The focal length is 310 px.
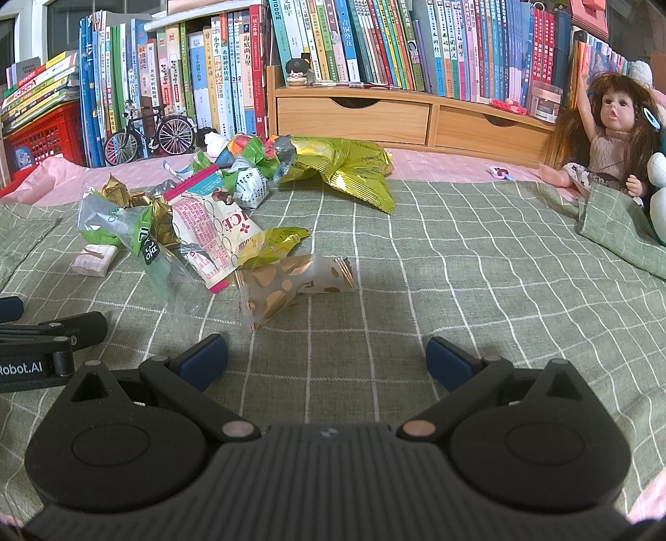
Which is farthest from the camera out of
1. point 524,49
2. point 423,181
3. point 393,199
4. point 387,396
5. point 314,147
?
point 524,49

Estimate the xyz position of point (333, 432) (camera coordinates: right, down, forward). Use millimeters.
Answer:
(1, 32, 53)

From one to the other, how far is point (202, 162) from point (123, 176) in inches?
9.55

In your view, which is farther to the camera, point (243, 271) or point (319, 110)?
point (319, 110)

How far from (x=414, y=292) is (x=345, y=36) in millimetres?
437

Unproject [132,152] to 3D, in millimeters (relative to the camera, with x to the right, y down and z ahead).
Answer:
(-340, -195, 429)

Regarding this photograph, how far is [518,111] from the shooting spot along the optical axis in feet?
1.277

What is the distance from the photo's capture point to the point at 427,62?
15.69 inches

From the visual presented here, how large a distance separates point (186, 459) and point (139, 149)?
546 mm

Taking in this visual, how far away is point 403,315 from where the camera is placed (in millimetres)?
168

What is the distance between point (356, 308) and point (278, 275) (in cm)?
4.8

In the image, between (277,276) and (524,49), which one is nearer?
(277,276)

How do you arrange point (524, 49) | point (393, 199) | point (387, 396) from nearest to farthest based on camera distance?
1. point (387, 396)
2. point (393, 199)
3. point (524, 49)

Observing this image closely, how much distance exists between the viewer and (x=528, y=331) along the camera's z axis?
15.4 cm

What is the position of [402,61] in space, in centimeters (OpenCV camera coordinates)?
(11.9, -33.6, 41.9)

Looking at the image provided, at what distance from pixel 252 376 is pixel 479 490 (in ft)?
0.389

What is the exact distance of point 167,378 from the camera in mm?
70

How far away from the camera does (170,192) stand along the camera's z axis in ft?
0.598

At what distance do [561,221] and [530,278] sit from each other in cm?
14.2

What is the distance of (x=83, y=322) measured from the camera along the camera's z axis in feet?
0.418

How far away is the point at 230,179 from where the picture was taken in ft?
0.833

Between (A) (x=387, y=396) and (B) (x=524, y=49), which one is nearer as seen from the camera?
(A) (x=387, y=396)

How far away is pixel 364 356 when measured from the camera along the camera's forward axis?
0.480ft
